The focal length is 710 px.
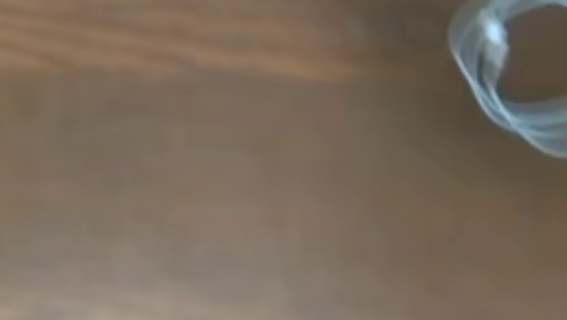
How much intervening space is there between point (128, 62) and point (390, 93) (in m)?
0.193

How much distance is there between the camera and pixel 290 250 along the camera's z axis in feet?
1.611

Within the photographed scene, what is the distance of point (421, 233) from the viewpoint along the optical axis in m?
0.499

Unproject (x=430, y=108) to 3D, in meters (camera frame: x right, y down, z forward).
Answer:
(0.102, -0.036, 0.522)

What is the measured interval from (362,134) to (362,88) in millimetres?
34

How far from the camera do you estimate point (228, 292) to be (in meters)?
0.482

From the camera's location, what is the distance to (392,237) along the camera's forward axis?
1.630 ft

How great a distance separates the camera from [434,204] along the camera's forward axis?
504 millimetres

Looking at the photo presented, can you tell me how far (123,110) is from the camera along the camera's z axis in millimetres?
512

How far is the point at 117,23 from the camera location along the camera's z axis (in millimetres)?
530

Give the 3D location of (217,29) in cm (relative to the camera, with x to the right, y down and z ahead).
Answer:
(-5.0, -9.7, 53.2)

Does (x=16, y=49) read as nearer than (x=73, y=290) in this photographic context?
No

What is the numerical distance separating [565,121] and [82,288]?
356mm

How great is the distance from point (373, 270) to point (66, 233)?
0.701 ft

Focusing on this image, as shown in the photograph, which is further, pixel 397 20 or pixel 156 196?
pixel 397 20

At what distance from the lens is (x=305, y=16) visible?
1.762 feet

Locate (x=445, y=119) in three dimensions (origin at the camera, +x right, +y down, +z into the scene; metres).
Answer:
(0.112, -0.028, 0.521)

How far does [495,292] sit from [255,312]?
0.160 m

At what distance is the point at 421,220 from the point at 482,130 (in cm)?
7.8

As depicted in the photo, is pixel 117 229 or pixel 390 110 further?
pixel 390 110

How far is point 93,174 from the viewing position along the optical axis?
49.9 cm
